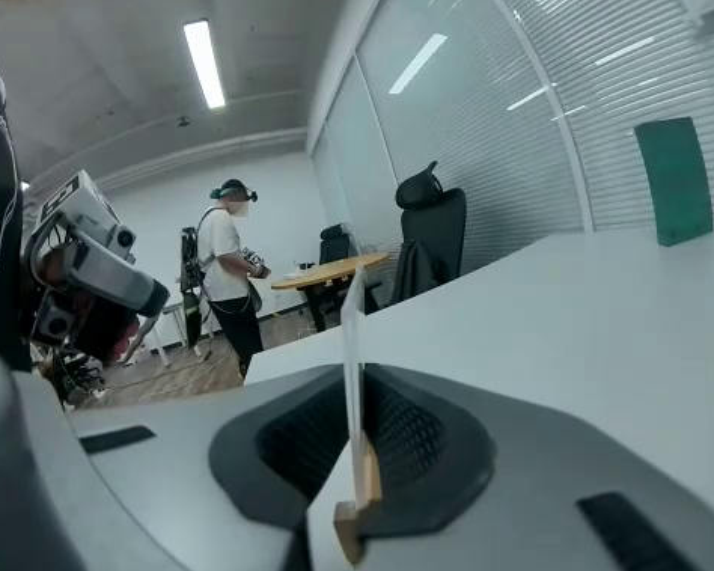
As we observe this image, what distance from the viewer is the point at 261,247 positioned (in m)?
3.696

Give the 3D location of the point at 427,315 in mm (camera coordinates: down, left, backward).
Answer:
(59, -132, -422)

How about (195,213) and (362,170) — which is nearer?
(362,170)

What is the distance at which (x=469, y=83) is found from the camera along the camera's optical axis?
0.710m

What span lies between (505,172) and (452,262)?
1.506ft

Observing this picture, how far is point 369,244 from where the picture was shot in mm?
2426

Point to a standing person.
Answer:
[234,274]

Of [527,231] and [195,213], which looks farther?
[195,213]

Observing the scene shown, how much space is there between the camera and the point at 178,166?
3.038 metres

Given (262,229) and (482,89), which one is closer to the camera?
(482,89)

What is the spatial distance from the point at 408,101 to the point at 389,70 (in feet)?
1.074

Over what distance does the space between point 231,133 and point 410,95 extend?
3.606 metres

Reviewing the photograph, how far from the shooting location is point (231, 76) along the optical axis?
87.38 inches

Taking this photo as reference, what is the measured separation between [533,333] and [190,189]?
457.5cm

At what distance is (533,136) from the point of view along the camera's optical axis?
59.0 cm

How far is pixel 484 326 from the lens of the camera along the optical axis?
0.318 m

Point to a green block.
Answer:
[672, 181]

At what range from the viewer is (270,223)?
3.667 m

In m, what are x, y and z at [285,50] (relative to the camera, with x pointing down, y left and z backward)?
(-3.157, 1.027, -2.063)
